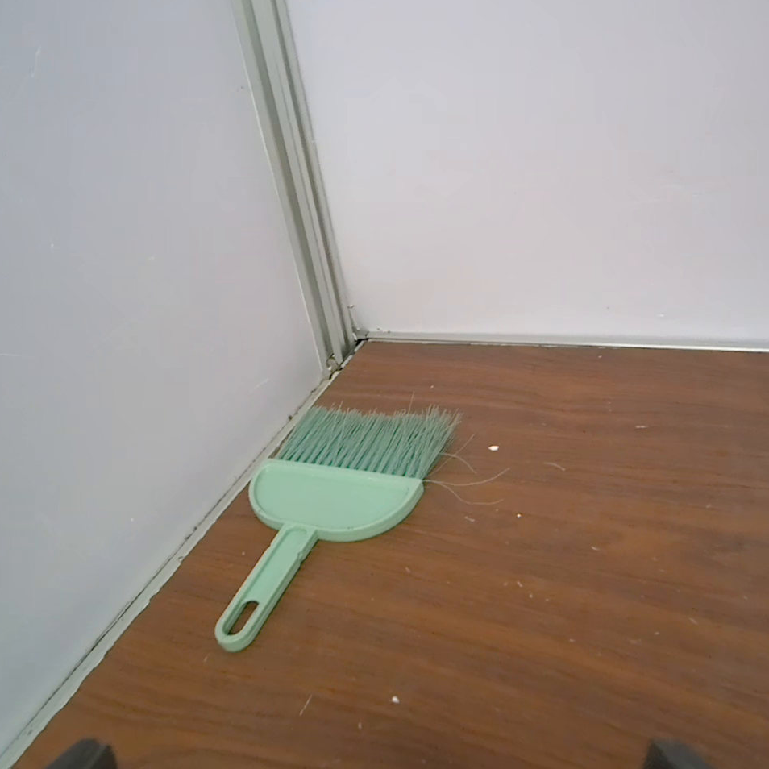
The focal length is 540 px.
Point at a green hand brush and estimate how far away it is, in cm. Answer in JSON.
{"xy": [340, 484], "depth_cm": 35.9}
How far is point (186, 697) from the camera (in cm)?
27.0
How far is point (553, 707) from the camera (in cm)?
23.0
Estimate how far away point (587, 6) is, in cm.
35.3
